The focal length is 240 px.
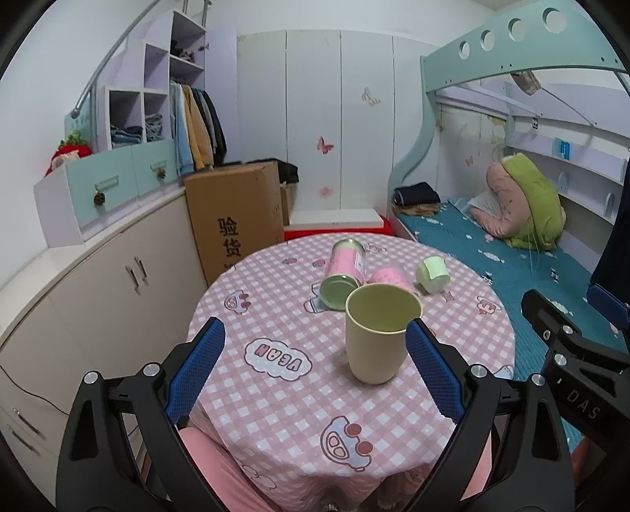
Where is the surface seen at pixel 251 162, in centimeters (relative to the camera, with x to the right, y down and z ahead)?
(-44.7, -63.5, 156.4)

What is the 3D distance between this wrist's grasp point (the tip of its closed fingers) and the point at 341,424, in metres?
0.169

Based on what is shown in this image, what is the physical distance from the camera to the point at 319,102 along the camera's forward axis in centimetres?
148.6

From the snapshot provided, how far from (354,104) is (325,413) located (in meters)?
1.794

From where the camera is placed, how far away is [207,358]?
8.8 centimetres

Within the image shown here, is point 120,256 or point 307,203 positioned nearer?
point 120,256

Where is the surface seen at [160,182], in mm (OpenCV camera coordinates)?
(-781, -359, 1005)

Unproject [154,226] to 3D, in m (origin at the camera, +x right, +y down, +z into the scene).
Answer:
(-0.687, -0.119, 0.871)

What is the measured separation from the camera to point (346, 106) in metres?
1.493

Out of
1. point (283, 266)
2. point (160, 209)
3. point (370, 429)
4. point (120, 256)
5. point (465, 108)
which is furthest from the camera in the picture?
point (465, 108)

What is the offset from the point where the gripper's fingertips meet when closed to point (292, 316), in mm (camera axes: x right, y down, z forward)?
(-36, 64, 246)

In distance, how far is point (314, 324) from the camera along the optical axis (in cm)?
35.9

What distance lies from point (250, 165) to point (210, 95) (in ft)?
2.533

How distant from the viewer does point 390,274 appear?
36.4 cm

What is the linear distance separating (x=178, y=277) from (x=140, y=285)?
29.0 cm

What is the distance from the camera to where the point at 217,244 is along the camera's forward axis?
121.9 centimetres

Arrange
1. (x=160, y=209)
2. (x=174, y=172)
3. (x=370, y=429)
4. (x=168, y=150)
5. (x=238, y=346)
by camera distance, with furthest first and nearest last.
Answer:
(x=174, y=172), (x=168, y=150), (x=160, y=209), (x=238, y=346), (x=370, y=429)

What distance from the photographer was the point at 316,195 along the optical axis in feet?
5.936

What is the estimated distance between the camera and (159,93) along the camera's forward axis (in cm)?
85.9

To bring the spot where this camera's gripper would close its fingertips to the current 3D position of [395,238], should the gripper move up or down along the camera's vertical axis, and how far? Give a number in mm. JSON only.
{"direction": "up", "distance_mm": 76}

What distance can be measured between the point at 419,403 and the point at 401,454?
0.068 m

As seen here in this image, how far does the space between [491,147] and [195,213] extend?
2291 millimetres

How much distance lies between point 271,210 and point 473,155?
5.606 ft

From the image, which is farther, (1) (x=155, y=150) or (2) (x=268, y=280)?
(1) (x=155, y=150)

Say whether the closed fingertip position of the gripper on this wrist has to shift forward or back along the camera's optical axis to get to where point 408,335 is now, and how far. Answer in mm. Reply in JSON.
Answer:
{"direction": "back", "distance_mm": 23}

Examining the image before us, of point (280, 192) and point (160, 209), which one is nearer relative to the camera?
point (160, 209)

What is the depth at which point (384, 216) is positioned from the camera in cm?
188.0
